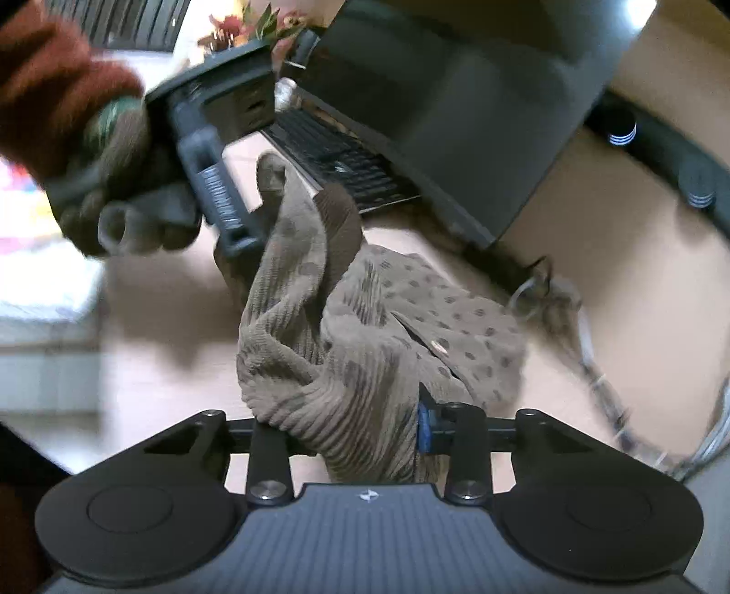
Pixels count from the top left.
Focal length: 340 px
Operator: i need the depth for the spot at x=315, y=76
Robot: Depth: 66.2 cm.
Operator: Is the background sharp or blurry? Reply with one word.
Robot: Blurry
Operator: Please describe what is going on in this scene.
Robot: A black gripper is holding a piece of soft grey ribbed fabric, part of which has dark spots, above a pale desk. A gloved hand in a reddish sleeve and another black gripping device are at the upper left. A screen, a keyboard, some flowers and some cables are also around the desk.
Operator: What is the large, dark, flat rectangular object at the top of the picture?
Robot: It is a computer monitor.
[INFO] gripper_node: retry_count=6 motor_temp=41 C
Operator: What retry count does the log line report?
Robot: 6 retries
